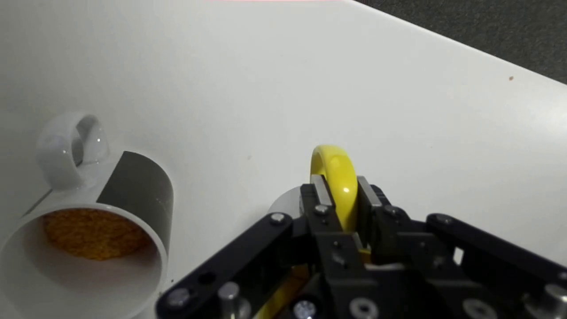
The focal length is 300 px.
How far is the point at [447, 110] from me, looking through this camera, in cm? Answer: About 33.1 cm.
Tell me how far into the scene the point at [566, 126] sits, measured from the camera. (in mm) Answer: About 390 mm.
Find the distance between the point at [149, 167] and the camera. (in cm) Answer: About 24.9 cm.
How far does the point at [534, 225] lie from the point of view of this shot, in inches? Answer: About 17.3 in.
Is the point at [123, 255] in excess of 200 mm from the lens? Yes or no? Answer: Yes.
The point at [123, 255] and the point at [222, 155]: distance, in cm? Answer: About 11.5 cm.
